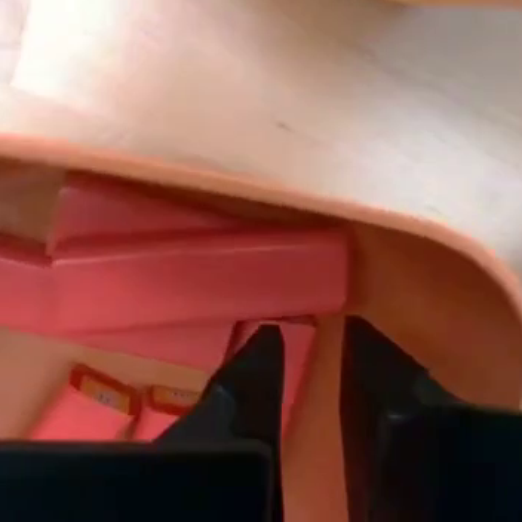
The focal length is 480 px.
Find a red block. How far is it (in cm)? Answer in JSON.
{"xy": [261, 275], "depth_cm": 13.8}
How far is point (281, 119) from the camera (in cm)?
14.5
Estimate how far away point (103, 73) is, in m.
0.133
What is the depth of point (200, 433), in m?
0.064
